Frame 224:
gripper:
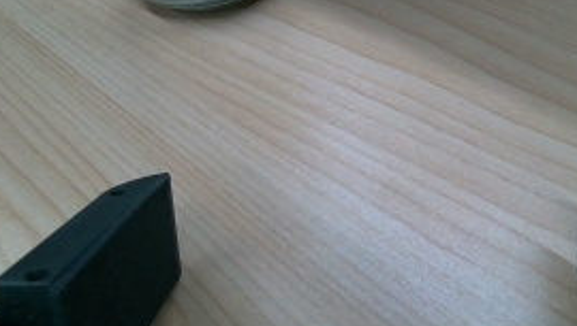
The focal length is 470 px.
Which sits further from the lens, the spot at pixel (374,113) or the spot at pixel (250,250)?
The spot at pixel (374,113).

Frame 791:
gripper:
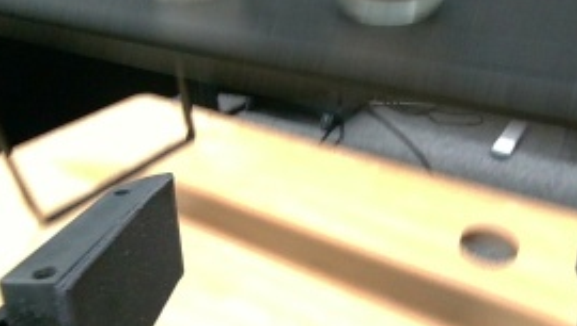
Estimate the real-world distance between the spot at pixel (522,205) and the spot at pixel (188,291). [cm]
30.9 centimetres.

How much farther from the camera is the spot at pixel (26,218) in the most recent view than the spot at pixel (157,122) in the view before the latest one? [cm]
26.8 centimetres.

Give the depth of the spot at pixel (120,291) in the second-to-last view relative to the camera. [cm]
7.7 centimetres.

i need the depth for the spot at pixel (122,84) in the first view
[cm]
18.9 centimetres.

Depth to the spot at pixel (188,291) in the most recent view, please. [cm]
35.5 centimetres.

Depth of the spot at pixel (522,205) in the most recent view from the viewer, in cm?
42.2 centimetres.

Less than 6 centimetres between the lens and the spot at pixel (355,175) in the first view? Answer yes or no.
No.

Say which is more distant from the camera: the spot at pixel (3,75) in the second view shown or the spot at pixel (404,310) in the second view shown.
The spot at pixel (3,75) in the second view shown.

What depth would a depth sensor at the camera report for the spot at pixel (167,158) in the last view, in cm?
52.4 centimetres.

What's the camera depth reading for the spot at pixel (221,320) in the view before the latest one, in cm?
12.7 centimetres.

